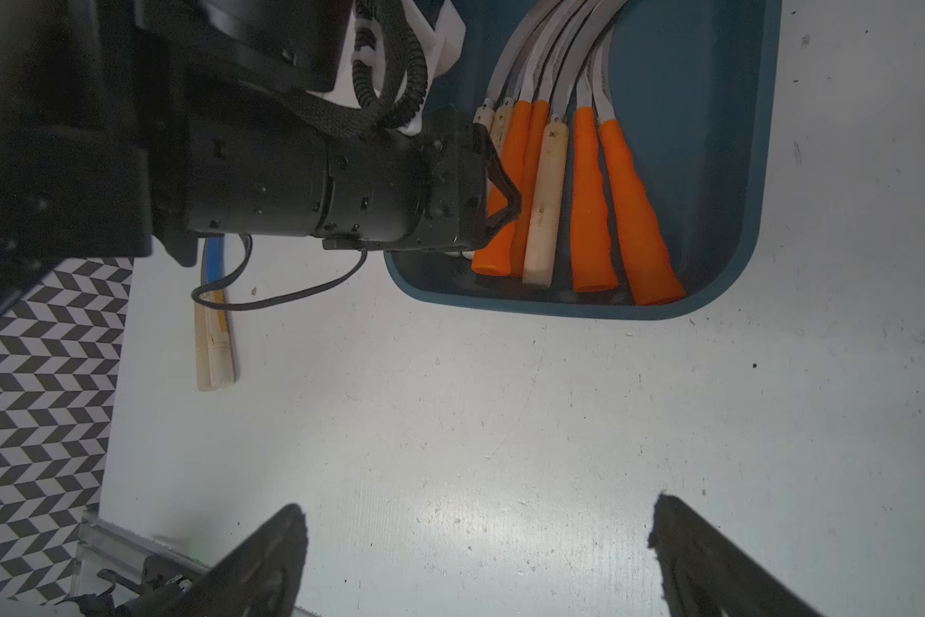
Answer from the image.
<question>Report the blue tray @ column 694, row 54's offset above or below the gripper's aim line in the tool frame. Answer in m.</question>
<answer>0.135 meters up</answer>
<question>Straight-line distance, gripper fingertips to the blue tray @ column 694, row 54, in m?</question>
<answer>About 0.336 meters</answer>
